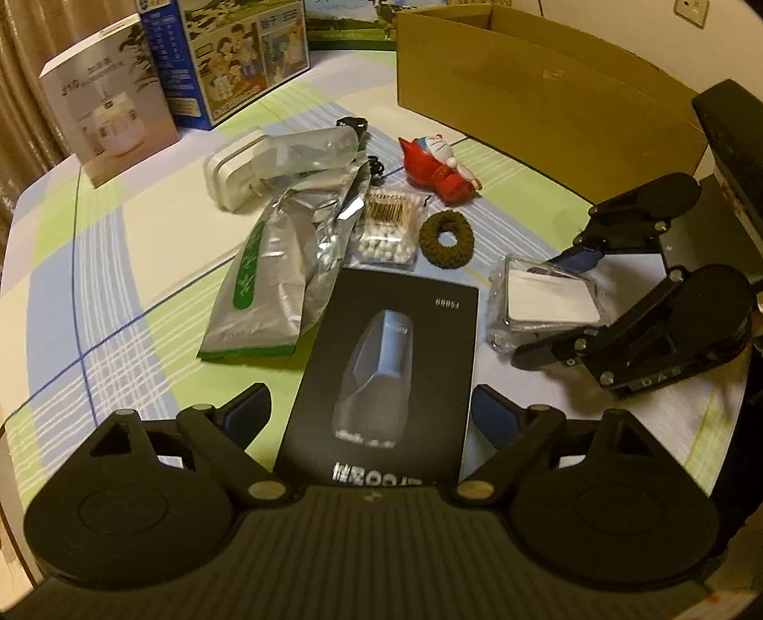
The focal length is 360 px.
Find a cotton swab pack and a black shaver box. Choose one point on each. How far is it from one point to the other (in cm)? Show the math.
Cotton swab pack: pixel (389, 223), depth ≈ 24.9 cm
Black shaver box: pixel (386, 362), depth ≈ 16.4 cm
Difference in the image plane ≈ 8.4 cm
Depth difference = 24.9 - 16.4 = 8.5 cm
Total distance = √(difference in the image plane² + depth difference²) = √(8.4² + 8.5²) = 12.0 cm
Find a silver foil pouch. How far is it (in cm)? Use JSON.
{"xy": [282, 272], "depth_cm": 20.6}
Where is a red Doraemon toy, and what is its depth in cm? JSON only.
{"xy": [439, 164], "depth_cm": 27.3}
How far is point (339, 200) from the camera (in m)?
0.26
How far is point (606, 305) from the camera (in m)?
0.23
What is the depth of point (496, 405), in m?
0.12
